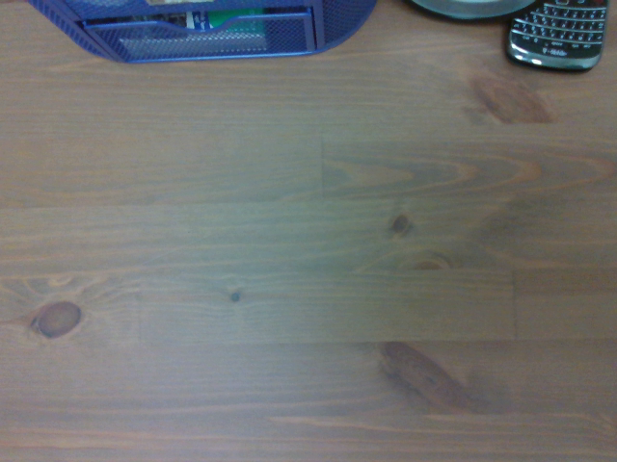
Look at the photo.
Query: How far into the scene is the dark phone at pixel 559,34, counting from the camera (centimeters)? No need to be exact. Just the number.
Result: 37
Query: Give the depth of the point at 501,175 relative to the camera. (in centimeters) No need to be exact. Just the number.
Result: 38
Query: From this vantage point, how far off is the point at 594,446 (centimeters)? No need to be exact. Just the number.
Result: 35
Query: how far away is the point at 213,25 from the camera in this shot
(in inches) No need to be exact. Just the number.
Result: 14
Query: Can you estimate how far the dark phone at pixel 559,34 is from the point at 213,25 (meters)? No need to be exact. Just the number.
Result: 0.21
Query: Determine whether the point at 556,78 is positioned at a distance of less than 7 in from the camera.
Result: No
